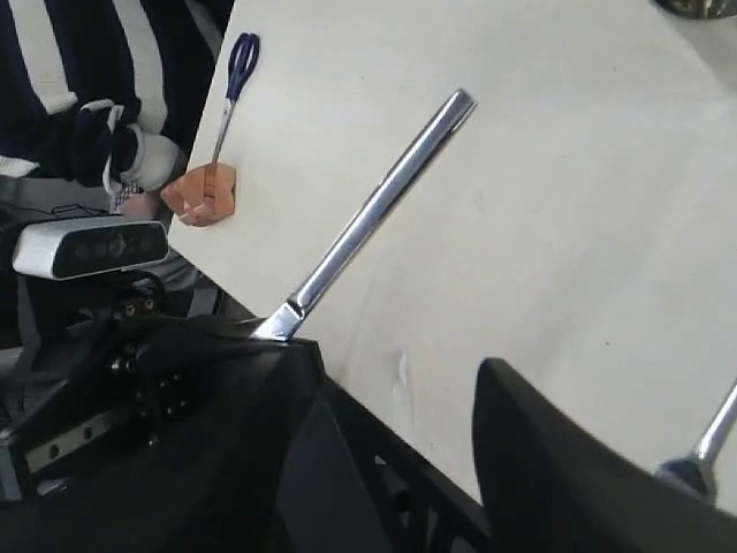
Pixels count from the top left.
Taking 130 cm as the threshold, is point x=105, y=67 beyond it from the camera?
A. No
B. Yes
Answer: A
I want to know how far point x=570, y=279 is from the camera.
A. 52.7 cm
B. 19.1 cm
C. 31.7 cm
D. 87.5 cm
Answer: C
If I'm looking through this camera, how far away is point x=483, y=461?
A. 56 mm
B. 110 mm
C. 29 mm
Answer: B
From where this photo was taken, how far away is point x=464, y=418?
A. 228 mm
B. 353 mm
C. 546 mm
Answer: B
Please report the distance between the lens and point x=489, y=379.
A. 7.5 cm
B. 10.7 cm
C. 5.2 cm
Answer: B
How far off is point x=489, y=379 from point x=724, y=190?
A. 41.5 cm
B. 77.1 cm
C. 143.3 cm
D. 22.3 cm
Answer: D
